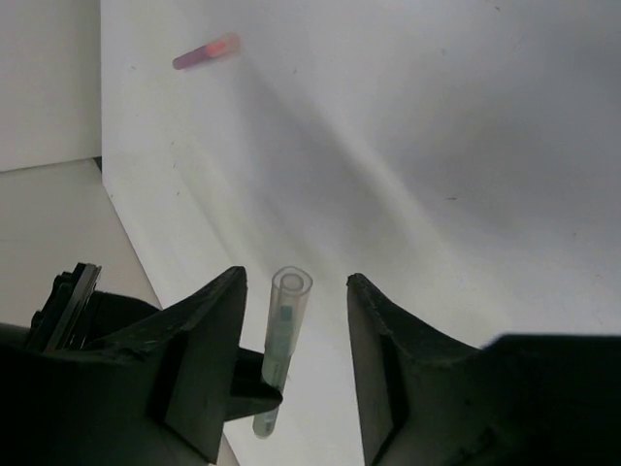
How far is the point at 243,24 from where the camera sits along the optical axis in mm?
300

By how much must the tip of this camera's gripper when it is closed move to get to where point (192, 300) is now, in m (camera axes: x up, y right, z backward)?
(-0.001, -0.027, 0.042)

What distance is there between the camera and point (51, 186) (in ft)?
2.452

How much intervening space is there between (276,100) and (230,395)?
0.726 ft

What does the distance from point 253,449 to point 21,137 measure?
2.210 ft

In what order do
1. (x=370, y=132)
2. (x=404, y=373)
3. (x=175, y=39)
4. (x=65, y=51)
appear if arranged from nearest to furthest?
(x=404, y=373)
(x=370, y=132)
(x=175, y=39)
(x=65, y=51)

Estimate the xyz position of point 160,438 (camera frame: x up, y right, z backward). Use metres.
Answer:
(-0.038, -0.028, -0.071)

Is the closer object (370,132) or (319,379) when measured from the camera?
(370,132)

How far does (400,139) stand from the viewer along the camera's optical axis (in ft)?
0.723

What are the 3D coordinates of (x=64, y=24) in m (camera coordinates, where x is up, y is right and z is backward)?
(0.326, -0.379, -0.580)

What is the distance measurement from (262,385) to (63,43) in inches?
27.06

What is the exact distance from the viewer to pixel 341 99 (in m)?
0.245

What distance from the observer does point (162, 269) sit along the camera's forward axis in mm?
635

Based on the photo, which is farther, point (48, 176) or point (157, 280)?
point (48, 176)

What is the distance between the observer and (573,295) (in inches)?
6.81

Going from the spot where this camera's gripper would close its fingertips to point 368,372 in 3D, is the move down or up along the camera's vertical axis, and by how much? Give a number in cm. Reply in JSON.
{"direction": "down", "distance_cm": 1.8}

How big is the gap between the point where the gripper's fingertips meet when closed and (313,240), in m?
0.158

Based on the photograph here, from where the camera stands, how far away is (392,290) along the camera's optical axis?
0.842ft

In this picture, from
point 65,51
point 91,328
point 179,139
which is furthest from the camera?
point 65,51

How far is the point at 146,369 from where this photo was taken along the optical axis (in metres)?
0.063

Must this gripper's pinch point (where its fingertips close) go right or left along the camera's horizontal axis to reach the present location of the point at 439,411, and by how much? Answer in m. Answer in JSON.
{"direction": "right", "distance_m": 0.024}

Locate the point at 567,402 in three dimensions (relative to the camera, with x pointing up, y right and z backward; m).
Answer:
(-0.013, 0.020, -0.030)

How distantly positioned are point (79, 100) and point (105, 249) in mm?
280

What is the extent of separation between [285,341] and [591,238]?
0.449 ft

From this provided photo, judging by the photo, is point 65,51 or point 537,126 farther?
point 65,51

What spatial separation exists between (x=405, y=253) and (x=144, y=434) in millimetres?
197

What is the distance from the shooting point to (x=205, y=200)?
0.440m
